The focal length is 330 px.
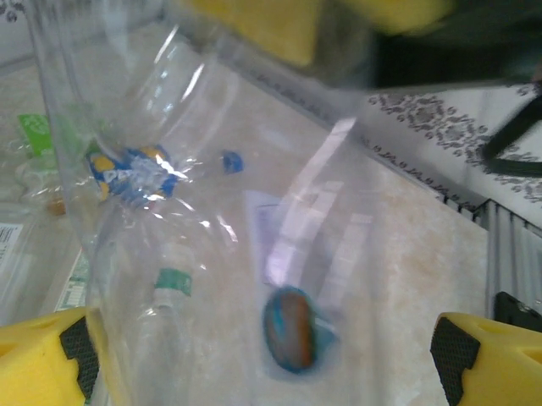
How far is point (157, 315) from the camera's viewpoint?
309 mm

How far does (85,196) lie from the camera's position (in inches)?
13.13

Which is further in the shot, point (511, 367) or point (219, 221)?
point (219, 221)

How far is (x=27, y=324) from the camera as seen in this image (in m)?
0.079

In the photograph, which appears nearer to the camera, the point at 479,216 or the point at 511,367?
the point at 511,367

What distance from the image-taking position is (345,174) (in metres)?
0.524

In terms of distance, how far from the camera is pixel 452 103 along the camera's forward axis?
1.794 feet

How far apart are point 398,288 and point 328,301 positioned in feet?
0.351

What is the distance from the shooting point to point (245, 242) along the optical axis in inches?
15.39

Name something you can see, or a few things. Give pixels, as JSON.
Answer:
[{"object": "blurred clear bottle", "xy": [157, 110]}]

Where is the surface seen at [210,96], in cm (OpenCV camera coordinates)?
(-8.8, -17.6, 53.6)

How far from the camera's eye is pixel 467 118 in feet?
1.801

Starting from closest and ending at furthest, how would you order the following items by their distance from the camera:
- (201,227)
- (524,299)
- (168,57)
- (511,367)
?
(511,367) < (201,227) < (524,299) < (168,57)

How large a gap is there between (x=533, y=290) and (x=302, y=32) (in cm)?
58.6

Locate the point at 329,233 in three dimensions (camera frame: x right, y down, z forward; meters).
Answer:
(0.084, 0.036, 0.440)

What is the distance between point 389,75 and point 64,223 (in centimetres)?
34.3

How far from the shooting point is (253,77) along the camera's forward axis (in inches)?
24.24

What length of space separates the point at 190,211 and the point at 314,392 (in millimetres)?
228
